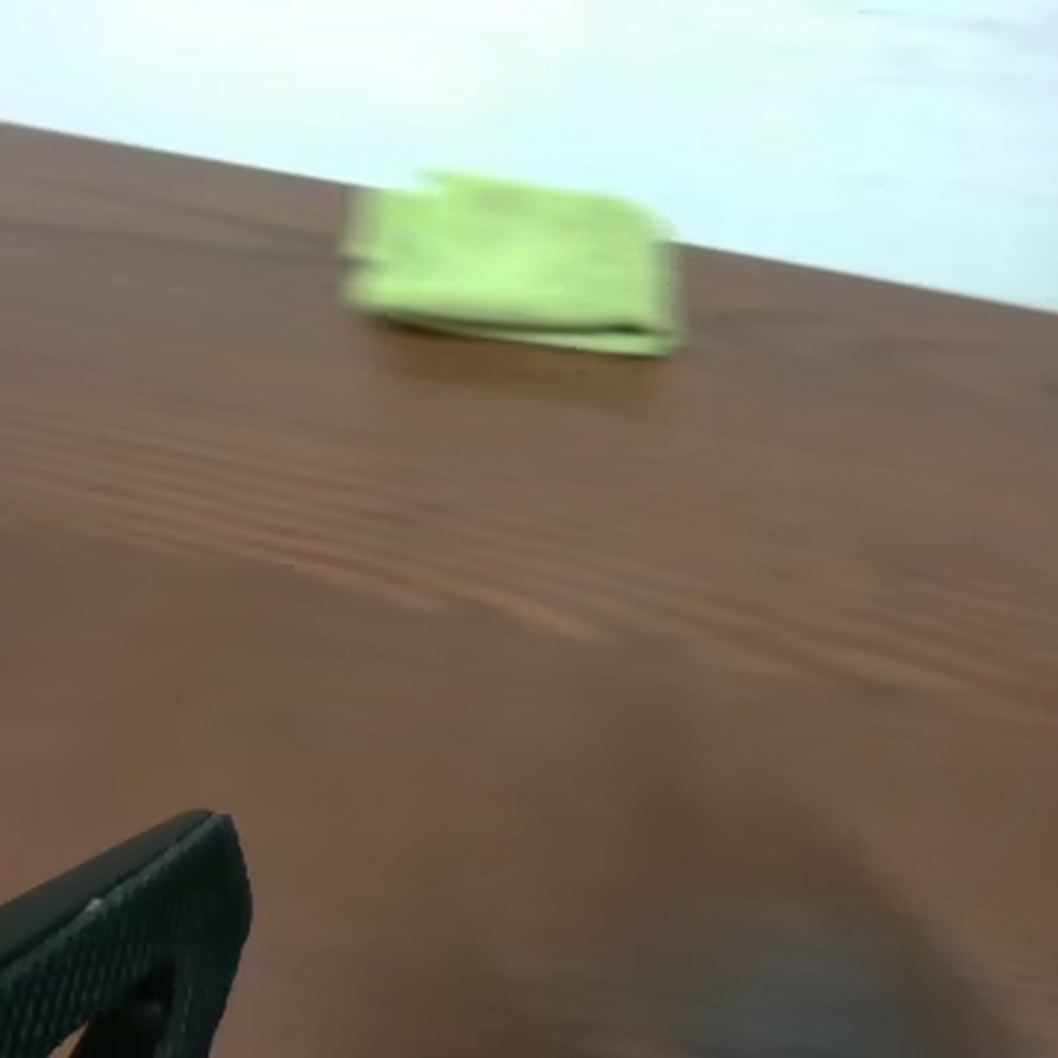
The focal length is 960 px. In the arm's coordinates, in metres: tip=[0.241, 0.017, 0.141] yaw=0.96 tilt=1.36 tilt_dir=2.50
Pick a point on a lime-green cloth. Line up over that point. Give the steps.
Lime-green cloth: pixel (498, 260)
Going straight down, the gripper lands: below the picture
Gap right in the picture ≈ -0.074 m
Gap up in the picture ≈ 0.396 m
Picture right, in the arm's axes = (cos(yaw), sin(yaw)) = (cos(0.96), sin(0.96)) = (0.574, 0.819)
Picture up, in the arm's axes = (-sin(yaw), cos(yaw)) = (-0.819, 0.574)
Move = gap right · picture right + gap up · picture up = -0.074 · (0.574, 0.819) + 0.396 · (-0.819, 0.574) = (-0.367, 0.167) m
Goal = tip + move = (0.241, 0.017) + (-0.367, 0.167) = (-0.126, 0.184) m
Length of the move = √((-0.367)² + 0.167²) = 0.403 m
Lined up before moving (within 0.02 m)? 0.403 ≥ 0.02, so no
